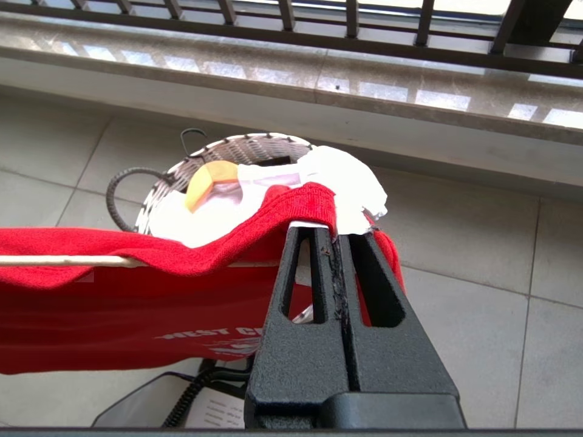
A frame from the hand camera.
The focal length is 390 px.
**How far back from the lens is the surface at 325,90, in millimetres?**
790 mm, roughly.

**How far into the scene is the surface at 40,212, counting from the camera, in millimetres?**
It's roughly 1145 mm from the lens.

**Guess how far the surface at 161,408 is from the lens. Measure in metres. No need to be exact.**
I'd say 0.64 m.

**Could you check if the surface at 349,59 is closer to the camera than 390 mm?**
No.

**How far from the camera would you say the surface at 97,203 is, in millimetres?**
1123 mm from the camera.

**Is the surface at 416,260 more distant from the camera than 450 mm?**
Yes.

